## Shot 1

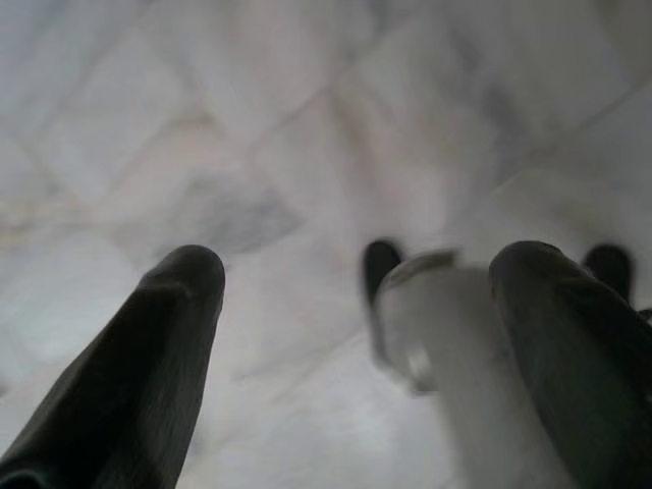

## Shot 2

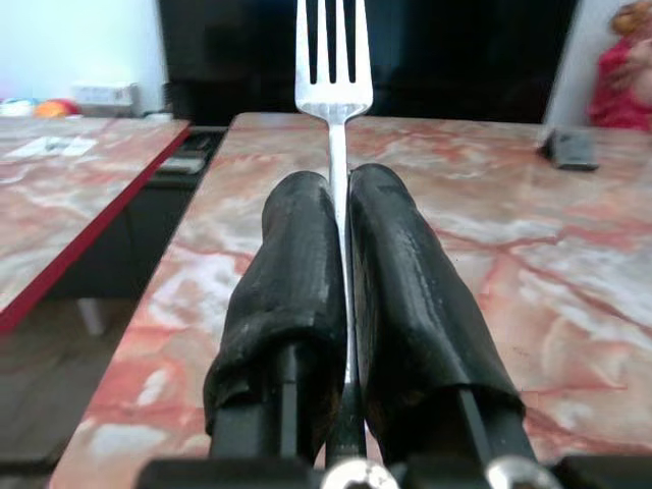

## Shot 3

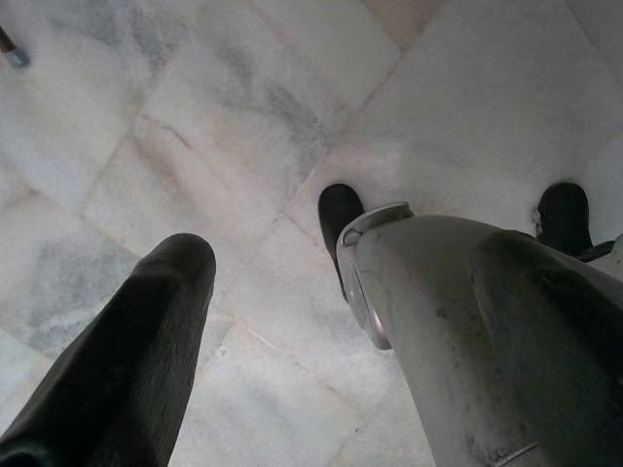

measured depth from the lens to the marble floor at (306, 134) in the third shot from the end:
59.6 centimetres
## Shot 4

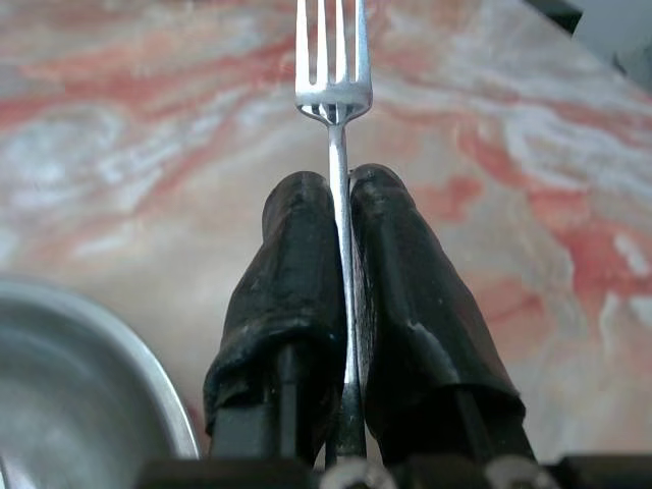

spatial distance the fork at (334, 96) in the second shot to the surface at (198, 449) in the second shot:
18.0 centimetres
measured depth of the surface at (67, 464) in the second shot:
19.3 centimetres
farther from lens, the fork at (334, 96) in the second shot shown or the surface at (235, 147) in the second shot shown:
The surface at (235, 147) in the second shot shown
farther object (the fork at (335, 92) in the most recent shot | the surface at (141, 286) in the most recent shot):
The surface at (141, 286) in the most recent shot
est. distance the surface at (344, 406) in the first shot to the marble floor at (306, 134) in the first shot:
40.1 centimetres
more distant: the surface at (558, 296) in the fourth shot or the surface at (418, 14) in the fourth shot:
The surface at (418, 14) in the fourth shot
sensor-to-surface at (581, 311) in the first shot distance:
7.0 centimetres
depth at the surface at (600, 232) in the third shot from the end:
43.1 centimetres
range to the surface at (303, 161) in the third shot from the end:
58.5 centimetres
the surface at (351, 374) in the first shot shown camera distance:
60.9 centimetres
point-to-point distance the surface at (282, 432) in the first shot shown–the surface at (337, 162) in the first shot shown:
40.9 centimetres
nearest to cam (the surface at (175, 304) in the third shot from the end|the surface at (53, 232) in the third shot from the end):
The surface at (175, 304) in the third shot from the end
